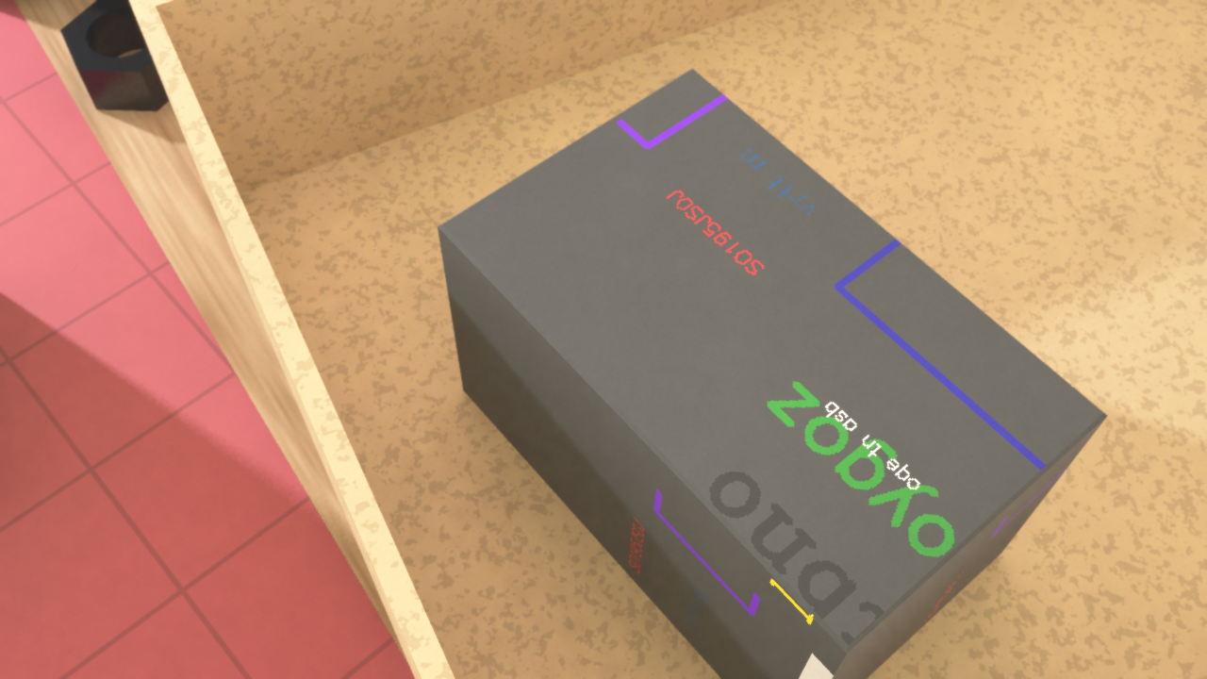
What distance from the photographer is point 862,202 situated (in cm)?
35.2

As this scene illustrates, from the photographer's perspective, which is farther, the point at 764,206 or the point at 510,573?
the point at 510,573

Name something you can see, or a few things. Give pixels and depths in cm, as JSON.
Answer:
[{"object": "box", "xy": [751, 388], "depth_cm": 23.6}]

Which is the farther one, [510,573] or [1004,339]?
[510,573]

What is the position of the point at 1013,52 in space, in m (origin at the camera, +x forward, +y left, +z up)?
(0.385, -0.130, 0.091)

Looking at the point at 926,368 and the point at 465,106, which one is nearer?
the point at 926,368

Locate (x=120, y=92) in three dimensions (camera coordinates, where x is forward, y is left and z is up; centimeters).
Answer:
(36.2, 14.4, 7.4)

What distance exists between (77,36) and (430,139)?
110 mm

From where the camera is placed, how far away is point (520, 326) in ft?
0.82

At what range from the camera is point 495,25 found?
34.4 centimetres

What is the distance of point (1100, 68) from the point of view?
15.05 inches

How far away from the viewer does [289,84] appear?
0.33m

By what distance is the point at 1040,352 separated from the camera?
1.068ft

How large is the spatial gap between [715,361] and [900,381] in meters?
0.04

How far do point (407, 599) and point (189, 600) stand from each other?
0.10m

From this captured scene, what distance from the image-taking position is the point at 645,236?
0.26 metres

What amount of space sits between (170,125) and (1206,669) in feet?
1.04

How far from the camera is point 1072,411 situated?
23.4 cm
